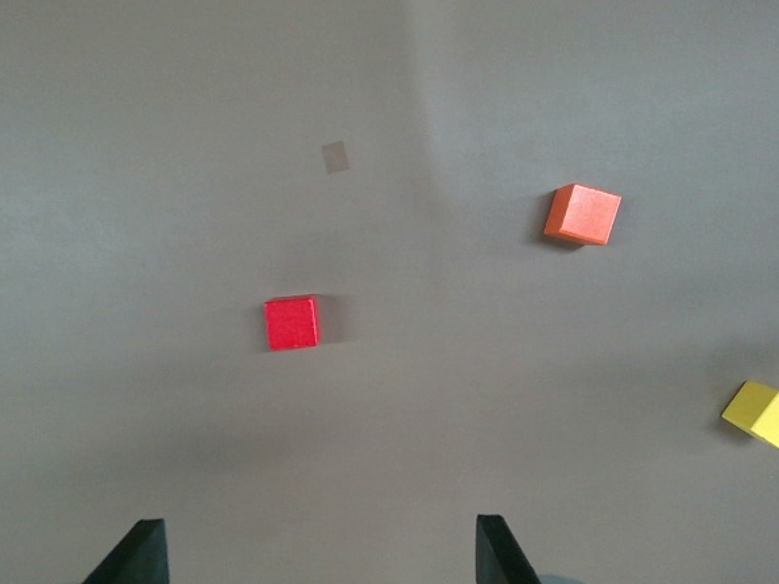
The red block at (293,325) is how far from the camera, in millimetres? 519 mm.
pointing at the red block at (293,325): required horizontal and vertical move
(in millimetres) Left by 54 mm, up by 35 mm.
